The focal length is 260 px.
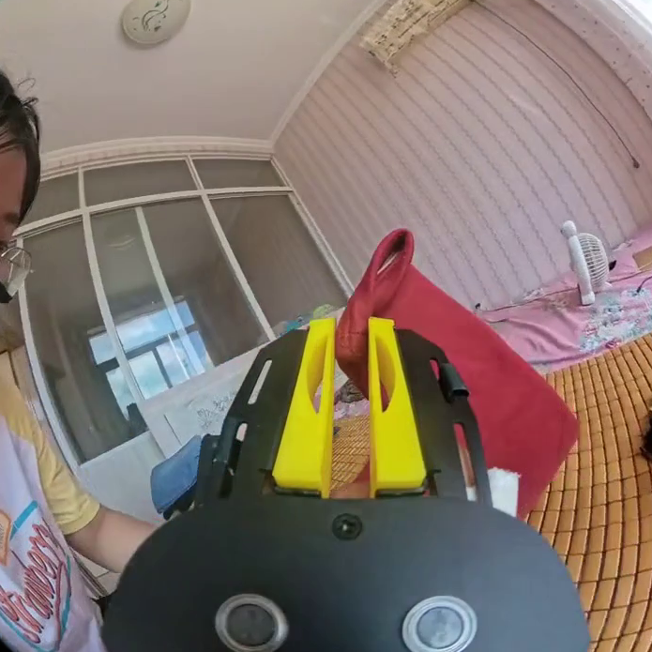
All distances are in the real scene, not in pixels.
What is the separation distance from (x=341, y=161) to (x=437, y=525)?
239.6 centimetres

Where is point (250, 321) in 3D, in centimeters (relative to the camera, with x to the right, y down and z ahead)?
(-55.5, -3.3, 190.2)

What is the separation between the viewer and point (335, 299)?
2345 mm

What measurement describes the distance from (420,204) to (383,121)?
28.38 inches

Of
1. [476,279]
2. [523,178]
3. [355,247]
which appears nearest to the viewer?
[523,178]

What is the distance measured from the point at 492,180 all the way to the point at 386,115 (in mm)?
926

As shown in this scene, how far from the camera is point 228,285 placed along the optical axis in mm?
1904

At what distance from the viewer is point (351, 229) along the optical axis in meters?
2.16

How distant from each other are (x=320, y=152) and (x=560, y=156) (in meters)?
1.90

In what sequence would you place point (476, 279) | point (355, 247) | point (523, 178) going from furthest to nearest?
point (355, 247), point (476, 279), point (523, 178)

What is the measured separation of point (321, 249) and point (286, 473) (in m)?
2.48

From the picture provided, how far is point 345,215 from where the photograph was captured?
2141mm

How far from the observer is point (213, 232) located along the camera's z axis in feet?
6.50

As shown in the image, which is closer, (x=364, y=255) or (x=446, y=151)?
(x=446, y=151)

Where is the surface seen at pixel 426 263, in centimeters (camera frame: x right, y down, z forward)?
(73.6, -46.3, 180.7)

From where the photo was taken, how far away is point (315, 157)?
83.54 inches

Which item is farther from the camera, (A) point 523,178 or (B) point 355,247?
(B) point 355,247

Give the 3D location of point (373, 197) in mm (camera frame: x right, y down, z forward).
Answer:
(363, -1010, 1894)

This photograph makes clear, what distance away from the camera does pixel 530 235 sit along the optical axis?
1.25 metres

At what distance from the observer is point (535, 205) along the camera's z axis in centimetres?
116.1

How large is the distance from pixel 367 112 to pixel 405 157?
522 millimetres

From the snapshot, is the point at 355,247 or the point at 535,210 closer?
the point at 535,210

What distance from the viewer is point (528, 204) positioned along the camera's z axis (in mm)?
1183
